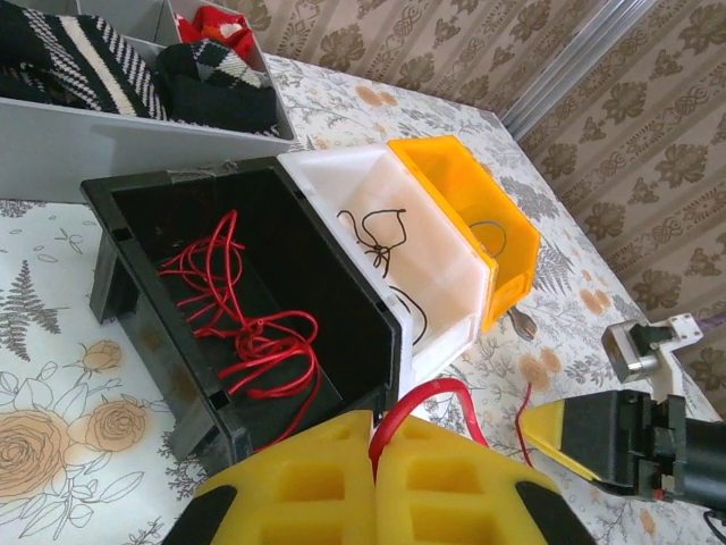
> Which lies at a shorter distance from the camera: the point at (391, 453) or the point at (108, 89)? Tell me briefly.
The point at (391, 453), by the look of it.
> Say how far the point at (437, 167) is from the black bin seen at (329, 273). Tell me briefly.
Approximately 9.5 inches.
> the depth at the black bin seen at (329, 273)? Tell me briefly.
Approximately 10.9 inches.
